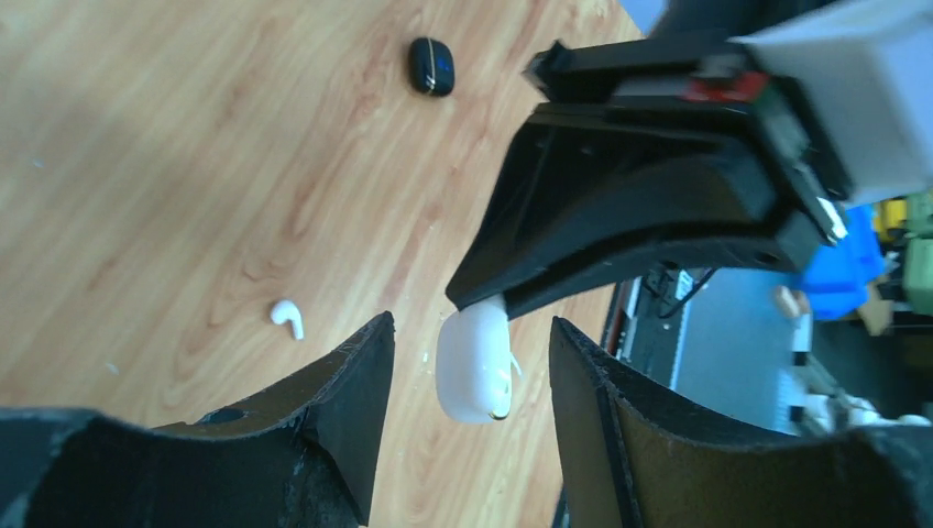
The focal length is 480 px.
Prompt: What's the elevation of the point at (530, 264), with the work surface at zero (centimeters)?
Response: 23.9 centimetres.

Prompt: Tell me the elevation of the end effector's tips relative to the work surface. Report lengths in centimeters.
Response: 24.0 centimetres.

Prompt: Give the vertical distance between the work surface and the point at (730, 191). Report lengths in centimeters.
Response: 31.1 centimetres.

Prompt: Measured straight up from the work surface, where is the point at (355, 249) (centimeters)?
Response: 0.0 centimetres.

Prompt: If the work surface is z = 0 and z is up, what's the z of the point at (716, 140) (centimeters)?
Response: 31.0 centimetres.

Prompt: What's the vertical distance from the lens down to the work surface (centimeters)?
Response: 36.1 centimetres.

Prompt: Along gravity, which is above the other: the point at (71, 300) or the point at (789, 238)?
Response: The point at (789, 238).

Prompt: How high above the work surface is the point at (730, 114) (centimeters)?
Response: 31.5 centimetres.

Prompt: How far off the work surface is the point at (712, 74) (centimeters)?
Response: 31.0 centimetres.

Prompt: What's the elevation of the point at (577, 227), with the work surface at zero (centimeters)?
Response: 26.1 centimetres.

